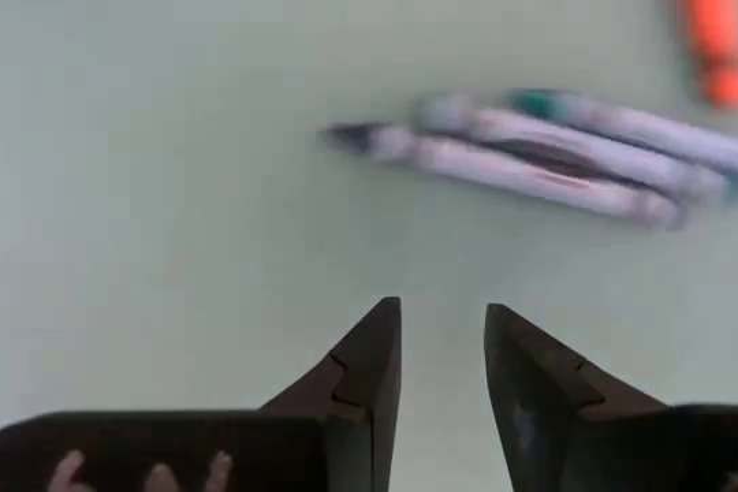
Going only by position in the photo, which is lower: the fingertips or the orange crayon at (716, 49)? the fingertips
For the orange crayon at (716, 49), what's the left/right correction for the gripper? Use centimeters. right 7.1 cm
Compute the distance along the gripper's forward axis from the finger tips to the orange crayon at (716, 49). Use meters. 0.025 m
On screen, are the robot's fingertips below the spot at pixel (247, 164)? yes
